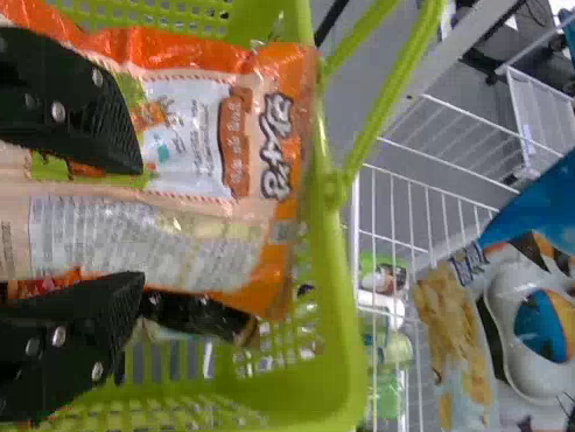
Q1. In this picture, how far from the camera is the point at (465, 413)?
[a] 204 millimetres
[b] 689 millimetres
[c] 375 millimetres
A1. c

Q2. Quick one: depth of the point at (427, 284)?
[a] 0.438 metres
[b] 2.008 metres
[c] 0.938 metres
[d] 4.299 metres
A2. a

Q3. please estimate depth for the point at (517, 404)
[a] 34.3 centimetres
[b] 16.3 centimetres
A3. a

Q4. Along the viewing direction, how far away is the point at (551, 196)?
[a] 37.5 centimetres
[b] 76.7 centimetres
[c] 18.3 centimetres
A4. a

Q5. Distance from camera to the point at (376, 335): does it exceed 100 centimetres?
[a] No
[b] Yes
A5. a

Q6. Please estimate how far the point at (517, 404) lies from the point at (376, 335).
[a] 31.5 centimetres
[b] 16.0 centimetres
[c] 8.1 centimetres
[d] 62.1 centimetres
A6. a

